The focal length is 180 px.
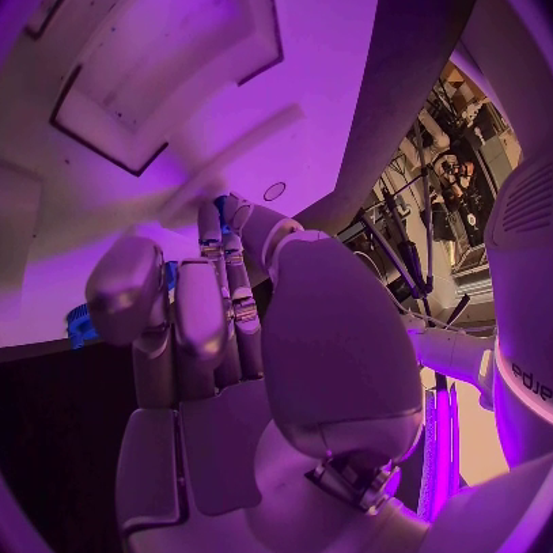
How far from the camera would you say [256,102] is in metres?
0.076

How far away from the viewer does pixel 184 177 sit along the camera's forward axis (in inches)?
3.67

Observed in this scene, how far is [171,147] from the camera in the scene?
72 millimetres

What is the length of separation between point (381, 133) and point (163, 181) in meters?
0.226

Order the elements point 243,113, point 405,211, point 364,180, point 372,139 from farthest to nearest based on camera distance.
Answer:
point 405,211, point 364,180, point 372,139, point 243,113

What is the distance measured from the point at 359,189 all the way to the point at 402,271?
0.433 metres

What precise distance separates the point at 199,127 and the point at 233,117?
0.70 inches

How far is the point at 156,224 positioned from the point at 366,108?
18.3 centimetres

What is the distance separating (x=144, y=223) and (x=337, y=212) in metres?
0.368

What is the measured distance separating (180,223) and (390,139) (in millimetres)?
263

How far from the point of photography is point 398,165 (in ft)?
7.237

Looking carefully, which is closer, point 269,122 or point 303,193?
point 269,122

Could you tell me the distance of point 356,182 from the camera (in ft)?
0.904

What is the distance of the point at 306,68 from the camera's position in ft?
0.227

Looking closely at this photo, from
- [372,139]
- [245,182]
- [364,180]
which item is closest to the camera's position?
[245,182]

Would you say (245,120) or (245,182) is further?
(245,182)

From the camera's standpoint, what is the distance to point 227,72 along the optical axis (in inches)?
1.81

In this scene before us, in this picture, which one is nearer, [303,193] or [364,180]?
[303,193]

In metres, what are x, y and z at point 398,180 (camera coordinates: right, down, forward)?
(1.807, -1.123, 2.194)

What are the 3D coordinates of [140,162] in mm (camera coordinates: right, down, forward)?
(-51, -34, 52)

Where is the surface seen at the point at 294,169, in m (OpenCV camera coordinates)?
(0.015, -0.074, 0.146)

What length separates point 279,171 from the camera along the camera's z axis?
0.136 metres

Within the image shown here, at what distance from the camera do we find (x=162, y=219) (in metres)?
0.110
